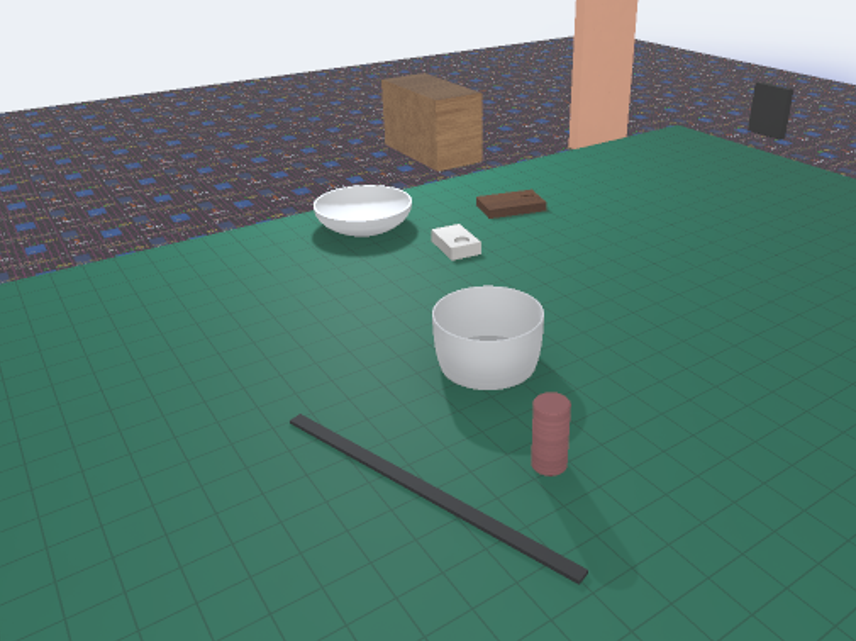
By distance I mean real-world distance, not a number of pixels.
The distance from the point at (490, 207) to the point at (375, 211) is 156 millimeters.
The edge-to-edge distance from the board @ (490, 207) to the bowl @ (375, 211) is 102 millimeters.
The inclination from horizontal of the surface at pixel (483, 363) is 86°.
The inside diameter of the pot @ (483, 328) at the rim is 98 millimeters.
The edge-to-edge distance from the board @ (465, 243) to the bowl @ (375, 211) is 41 millimeters.
